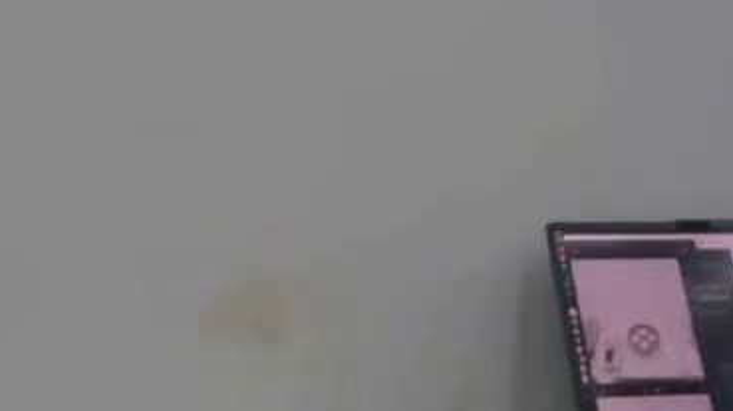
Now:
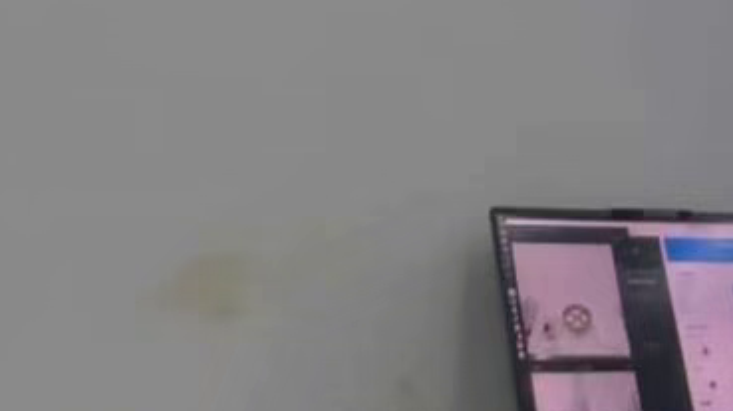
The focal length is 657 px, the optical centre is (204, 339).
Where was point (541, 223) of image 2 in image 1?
[601, 238]
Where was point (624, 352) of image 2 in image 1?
[697, 374]
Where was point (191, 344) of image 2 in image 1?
[235, 371]
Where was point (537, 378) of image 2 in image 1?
[603, 403]
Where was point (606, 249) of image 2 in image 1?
[673, 263]
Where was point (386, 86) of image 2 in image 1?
[433, 100]
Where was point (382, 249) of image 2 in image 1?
[432, 269]
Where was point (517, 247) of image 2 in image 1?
[576, 264]
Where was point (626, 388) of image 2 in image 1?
out of view
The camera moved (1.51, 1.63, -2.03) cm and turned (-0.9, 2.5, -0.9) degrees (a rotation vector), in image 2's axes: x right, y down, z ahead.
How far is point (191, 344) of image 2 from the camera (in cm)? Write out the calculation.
Same point in image 1: (235, 371)
Lens distortion: small
Corrected for the turn = (235, 371) rotated by (0.9, -2.5, 0.9) degrees = (206, 361)
Shift in y = 361 - 344 = 17 px
Pixels from centre = 361 - 339 = 22 px
Depth = (focal length * move down - pixels from centre * move ahead) / shift = (657 * 1.63 - 22 * (-2.03)) / 17 = (1070.91 - (-44.66)) / 17 = 1115.57 / 17 = 65.6 cm
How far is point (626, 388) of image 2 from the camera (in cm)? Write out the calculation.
Same point in image 1: out of view, so can't triangulate
Depth: about 62.3 cm
